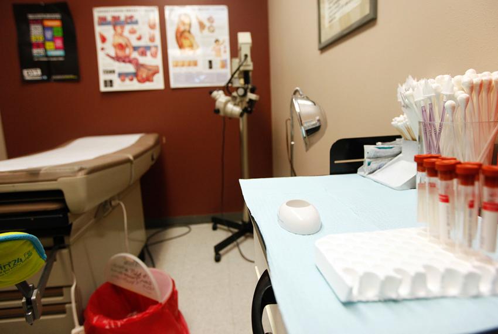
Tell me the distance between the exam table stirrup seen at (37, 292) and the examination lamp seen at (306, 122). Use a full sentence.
Between the exam table stirrup seen at (37, 292) and the examination lamp seen at (306, 122), the distance is 0.940 meters.

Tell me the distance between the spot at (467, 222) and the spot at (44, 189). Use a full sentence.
Between the spot at (467, 222) and the spot at (44, 189), the distance is 1.279 meters.

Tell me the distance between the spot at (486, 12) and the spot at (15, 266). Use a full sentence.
Between the spot at (486, 12) and the spot at (15, 266), the distance is 1.328 meters.

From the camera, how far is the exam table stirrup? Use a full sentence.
Seen from the camera, the exam table stirrup lies at a depth of 0.946 meters.

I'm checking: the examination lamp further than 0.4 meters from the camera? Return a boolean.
True

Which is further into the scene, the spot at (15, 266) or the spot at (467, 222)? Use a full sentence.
When the spot at (15, 266) and the spot at (467, 222) are compared by camera distance, the farther is the spot at (15, 266).

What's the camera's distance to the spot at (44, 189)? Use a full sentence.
Relative to the camera, the spot at (44, 189) sits at a depth of 1.169 meters.

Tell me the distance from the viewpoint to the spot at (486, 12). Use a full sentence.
The spot at (486, 12) lies at roughly 0.809 meters from the camera.

